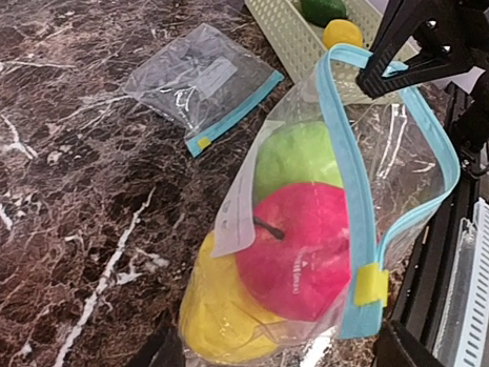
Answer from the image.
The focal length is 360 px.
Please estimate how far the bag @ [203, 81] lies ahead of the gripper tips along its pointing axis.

About 337 mm.

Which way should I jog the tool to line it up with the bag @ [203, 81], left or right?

Left.

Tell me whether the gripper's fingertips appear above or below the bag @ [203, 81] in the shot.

Below.

